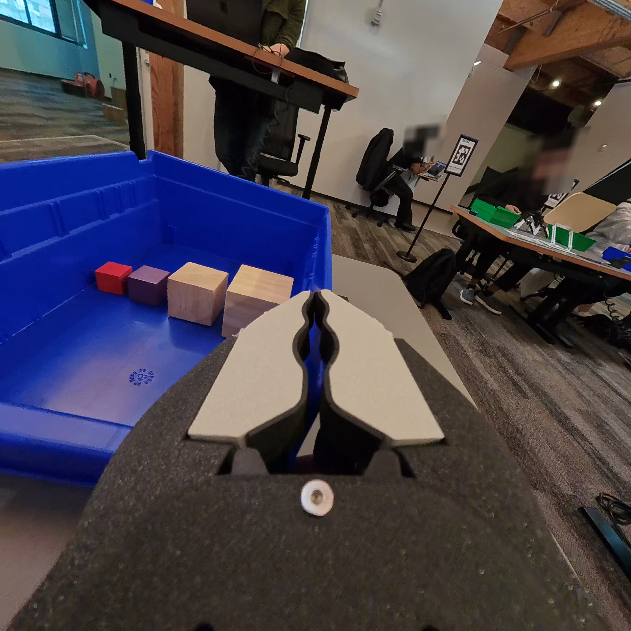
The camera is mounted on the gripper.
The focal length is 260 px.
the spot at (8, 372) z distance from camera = 164 mm.
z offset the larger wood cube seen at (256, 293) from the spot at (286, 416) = 154 mm.
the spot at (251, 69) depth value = 1234 mm.
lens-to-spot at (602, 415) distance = 1630 mm.
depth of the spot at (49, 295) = 202 mm.
